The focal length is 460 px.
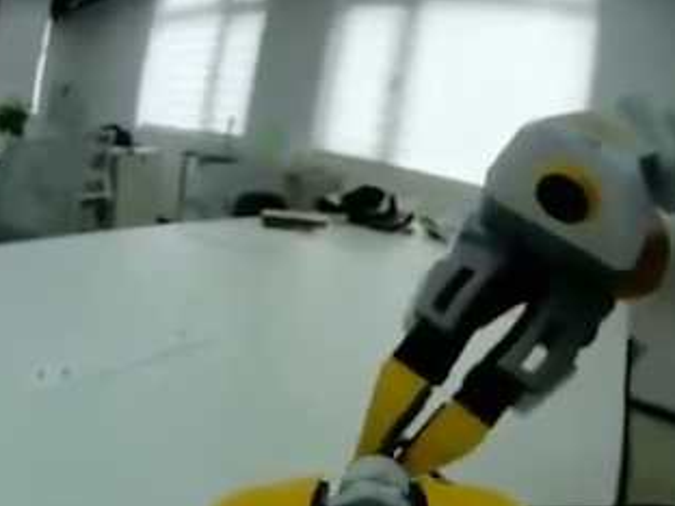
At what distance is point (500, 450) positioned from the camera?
0.47 m

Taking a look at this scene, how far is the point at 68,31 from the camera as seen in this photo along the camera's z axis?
191.56 inches

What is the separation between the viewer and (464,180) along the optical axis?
2.47m

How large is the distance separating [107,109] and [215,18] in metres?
1.78

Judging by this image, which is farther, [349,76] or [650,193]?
[349,76]

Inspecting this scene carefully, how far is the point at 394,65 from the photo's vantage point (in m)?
2.60

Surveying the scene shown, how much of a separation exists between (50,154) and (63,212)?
0.23 m

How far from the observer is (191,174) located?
3.29 metres

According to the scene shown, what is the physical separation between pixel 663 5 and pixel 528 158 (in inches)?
100.61

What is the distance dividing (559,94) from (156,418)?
7.785ft

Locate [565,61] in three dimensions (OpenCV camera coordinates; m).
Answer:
(1.186, -1.031, 2.055)

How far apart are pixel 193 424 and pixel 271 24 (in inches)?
126.90

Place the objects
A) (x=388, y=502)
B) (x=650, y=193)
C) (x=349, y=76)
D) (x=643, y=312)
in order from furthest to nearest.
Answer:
(x=349, y=76) → (x=643, y=312) → (x=650, y=193) → (x=388, y=502)

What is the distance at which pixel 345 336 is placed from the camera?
0.73 meters

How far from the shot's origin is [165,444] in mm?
403

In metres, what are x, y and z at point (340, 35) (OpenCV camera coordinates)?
(0.005, -1.426, 2.766)

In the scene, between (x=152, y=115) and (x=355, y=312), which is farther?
(x=152, y=115)

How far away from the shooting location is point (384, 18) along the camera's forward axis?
2587 millimetres

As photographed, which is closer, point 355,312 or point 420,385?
point 420,385

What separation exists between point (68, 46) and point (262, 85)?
12.543ft

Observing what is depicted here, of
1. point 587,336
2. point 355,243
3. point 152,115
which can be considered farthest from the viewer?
point 152,115

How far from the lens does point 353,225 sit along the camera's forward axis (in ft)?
5.41

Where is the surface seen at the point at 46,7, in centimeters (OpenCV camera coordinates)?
(-347.3, -292.0, 402.8)
